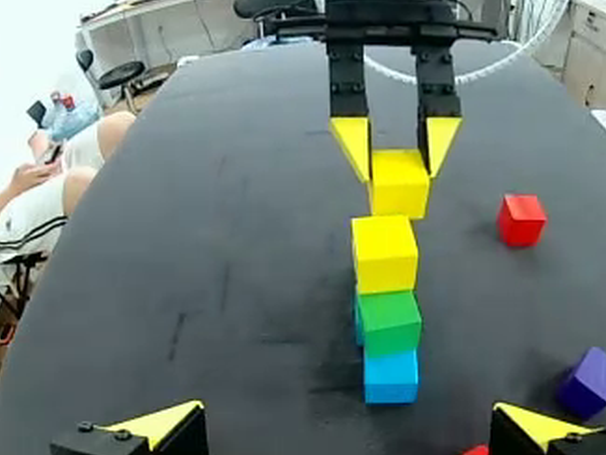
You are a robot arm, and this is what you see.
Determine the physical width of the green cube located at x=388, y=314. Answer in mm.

31 millimetres

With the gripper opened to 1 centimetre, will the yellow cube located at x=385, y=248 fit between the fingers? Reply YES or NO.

NO

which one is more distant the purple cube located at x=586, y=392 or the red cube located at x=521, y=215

The red cube

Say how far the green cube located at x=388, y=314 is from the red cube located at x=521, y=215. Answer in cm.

16.0 centimetres

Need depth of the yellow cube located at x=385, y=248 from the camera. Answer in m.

0.194 metres

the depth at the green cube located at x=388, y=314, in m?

0.203 metres

